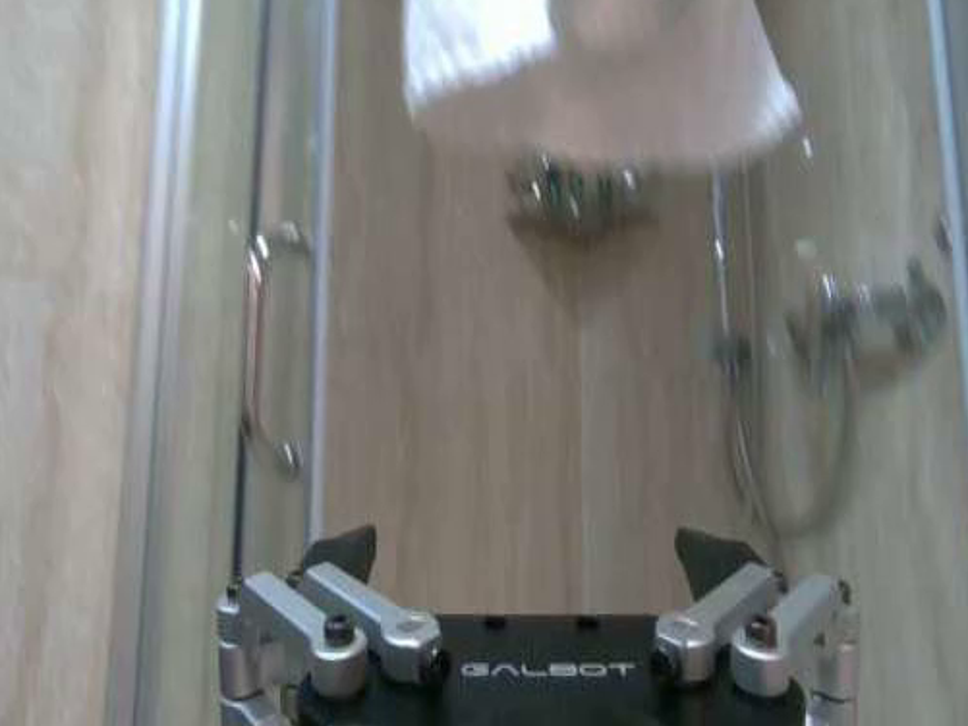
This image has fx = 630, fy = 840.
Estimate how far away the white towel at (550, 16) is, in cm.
40.1
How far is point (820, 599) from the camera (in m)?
0.137
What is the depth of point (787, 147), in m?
1.080
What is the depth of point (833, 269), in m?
1.002
